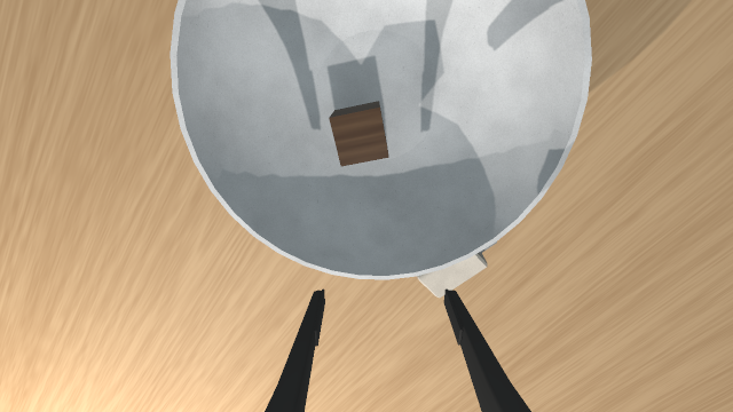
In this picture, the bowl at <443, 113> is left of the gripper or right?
Relative to my fingers, the bowl at <443, 113> is on my right.
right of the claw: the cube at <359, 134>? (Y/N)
N
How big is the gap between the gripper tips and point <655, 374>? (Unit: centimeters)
Measured from the fingertips, point <655, 374> is 33.0 centimeters away.
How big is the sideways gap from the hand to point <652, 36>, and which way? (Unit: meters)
The lateral move that lines the hand up with point <652, 36> is 0.163 meters right.
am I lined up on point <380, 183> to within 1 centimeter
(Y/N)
N
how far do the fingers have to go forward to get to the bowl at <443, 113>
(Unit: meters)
The forward distance from the fingertips along the approach axis to the bowl at <443, 113> is 0.081 meters.
